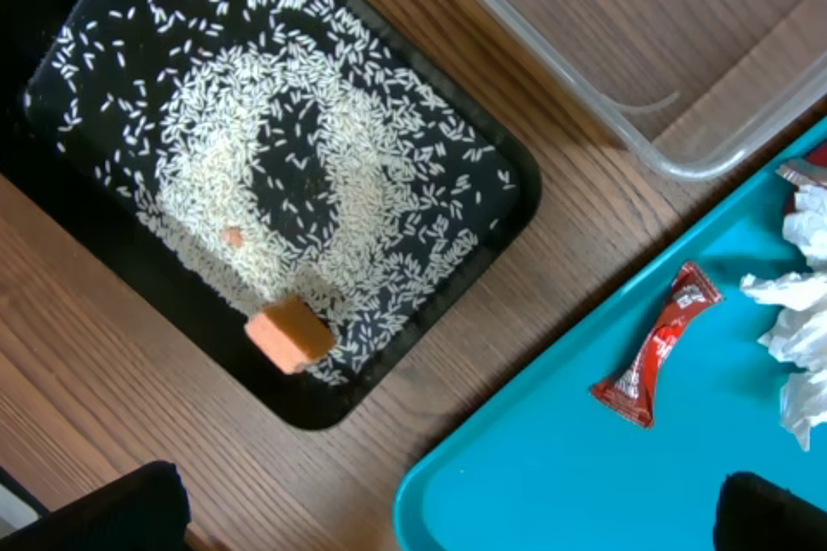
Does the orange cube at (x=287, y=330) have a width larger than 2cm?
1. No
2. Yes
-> 2.
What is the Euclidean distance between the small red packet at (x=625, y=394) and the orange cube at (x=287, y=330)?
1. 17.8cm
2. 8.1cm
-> 1.
